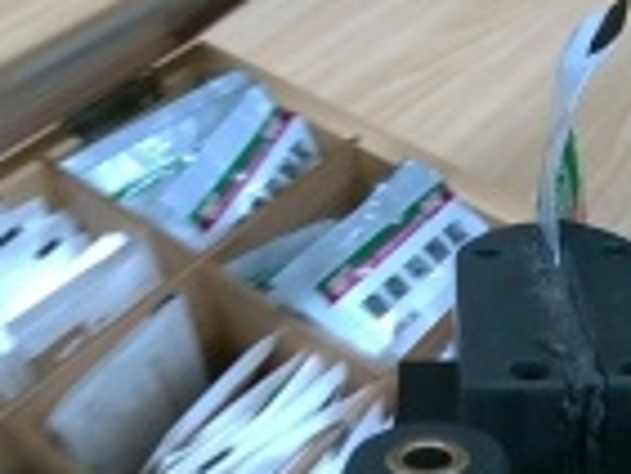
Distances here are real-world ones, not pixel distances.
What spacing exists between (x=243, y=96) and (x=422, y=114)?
13.8 centimetres

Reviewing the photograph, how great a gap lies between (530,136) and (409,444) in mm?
378

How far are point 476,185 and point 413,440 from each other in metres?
0.23

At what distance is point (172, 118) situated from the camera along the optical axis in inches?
13.17

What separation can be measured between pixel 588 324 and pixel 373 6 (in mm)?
441

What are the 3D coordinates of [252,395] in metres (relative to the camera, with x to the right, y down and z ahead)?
(-0.016, 0.043, 0.265)

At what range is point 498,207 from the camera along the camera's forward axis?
0.30 m

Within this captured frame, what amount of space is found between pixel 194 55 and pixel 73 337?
124mm

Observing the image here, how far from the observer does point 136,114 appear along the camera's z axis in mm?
342

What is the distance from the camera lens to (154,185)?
1.040 ft

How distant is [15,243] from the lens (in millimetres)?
314

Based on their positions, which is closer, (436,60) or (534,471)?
(534,471)

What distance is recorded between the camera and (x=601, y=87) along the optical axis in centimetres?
46.7

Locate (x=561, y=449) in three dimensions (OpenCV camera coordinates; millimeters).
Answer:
(23, 20, 88)

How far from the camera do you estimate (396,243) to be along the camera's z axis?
11.36 inches

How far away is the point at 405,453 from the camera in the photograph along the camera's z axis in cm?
8.0

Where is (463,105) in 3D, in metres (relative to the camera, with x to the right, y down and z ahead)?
(0.071, -0.062, 0.460)

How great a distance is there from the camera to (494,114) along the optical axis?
454mm

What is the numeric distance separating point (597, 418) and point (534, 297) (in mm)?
28
